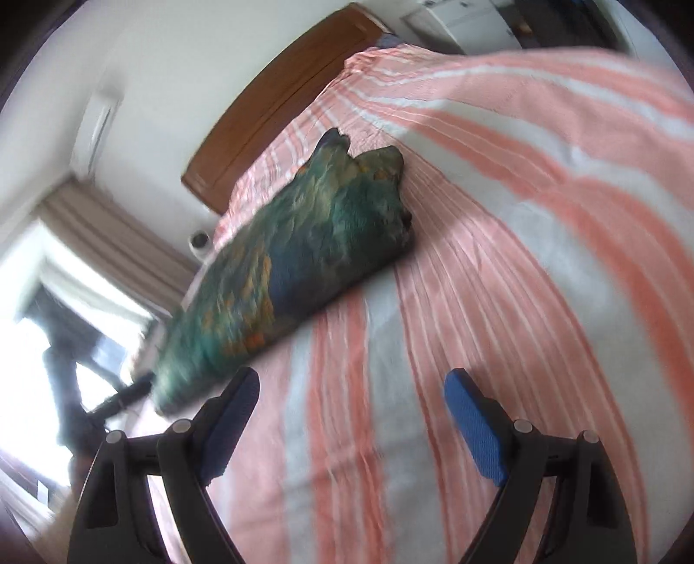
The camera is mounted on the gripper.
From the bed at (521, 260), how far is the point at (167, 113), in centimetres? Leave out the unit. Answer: 255
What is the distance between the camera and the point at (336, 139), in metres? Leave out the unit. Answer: 0.28
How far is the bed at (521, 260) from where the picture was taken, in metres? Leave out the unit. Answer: 0.12
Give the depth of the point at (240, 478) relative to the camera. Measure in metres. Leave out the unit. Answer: 0.18
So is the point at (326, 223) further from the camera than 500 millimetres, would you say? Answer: No.
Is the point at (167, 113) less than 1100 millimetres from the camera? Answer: No.
